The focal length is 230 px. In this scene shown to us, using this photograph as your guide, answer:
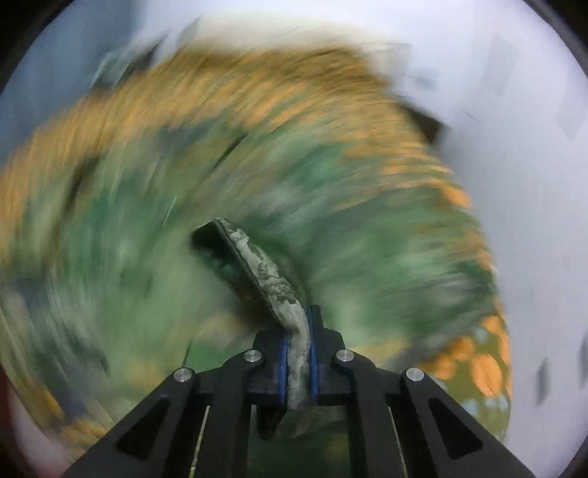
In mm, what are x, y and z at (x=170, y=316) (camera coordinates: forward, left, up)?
(173, 113, -56)

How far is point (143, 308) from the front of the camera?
17.2cm

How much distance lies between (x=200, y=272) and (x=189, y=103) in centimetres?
67.2

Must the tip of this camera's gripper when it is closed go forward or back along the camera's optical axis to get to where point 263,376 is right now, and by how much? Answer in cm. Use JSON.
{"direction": "back", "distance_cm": 5.5}

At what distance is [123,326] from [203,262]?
10.7 centimetres

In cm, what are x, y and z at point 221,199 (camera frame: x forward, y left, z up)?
(27.5, 9.8, 6.9)

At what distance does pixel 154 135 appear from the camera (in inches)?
13.63

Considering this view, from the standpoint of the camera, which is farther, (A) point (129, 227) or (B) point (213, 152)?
(B) point (213, 152)

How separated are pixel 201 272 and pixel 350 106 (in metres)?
0.838

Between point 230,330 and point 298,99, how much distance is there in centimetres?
78.4

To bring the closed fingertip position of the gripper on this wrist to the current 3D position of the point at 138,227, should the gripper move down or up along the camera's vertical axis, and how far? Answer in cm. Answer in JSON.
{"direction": "up", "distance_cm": 6.9}

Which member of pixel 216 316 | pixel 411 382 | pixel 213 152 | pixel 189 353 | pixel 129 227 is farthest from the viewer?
pixel 213 152

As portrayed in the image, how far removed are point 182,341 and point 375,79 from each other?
156.7cm

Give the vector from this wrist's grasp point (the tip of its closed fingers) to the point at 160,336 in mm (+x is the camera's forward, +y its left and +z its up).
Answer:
(31, 120, -36)

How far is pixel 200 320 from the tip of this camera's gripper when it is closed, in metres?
0.099

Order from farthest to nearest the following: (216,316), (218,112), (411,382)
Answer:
(218,112) > (216,316) > (411,382)

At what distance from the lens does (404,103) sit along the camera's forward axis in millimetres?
1235

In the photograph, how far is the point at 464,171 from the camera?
3.893 ft

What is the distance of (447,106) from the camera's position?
4.245ft

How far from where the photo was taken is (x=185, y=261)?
0.211 m

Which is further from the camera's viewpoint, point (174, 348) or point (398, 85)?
point (398, 85)

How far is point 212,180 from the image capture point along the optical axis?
11.89 inches

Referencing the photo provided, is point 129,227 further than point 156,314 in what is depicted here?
Yes

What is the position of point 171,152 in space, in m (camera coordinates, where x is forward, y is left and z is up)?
(0.343, 0.234, 0.188)

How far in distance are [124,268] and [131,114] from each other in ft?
2.271

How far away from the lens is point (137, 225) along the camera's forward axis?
229 millimetres

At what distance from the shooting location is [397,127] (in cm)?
62.0
